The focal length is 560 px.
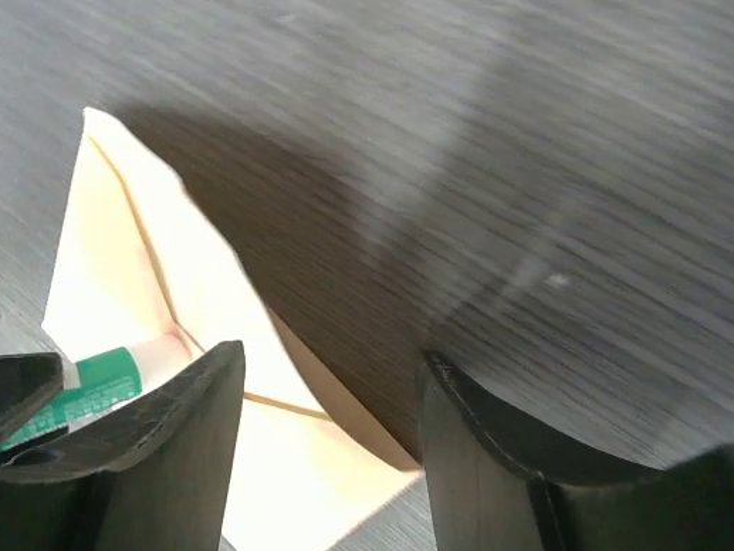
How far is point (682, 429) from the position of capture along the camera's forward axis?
0.126m

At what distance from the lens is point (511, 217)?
0.427 ft

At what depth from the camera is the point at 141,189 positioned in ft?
0.613

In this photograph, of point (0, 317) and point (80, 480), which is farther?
point (0, 317)

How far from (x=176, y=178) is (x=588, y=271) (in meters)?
0.126

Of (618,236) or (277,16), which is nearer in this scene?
(618,236)

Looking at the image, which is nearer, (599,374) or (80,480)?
(80,480)

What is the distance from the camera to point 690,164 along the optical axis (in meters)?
0.110

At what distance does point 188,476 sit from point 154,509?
0.018m

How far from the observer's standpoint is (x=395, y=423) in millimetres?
166

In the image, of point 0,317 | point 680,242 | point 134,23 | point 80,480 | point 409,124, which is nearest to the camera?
point 80,480

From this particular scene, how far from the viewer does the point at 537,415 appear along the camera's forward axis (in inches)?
5.61

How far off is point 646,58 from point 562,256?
4.2 cm

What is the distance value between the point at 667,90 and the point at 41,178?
0.217 m

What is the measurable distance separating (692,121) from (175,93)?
0.136 m

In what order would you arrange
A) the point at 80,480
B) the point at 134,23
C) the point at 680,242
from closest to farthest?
the point at 80,480 → the point at 680,242 → the point at 134,23

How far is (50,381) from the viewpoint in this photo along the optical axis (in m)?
0.163

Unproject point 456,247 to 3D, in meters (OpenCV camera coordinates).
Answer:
(0.022, -0.007, 0.139)

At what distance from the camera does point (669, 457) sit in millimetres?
129

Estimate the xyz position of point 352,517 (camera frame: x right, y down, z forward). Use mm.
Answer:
(-5, 83, 187)

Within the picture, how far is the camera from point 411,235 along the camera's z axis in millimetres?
144

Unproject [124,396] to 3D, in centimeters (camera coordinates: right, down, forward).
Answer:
(-8.4, 4.2, 18.5)
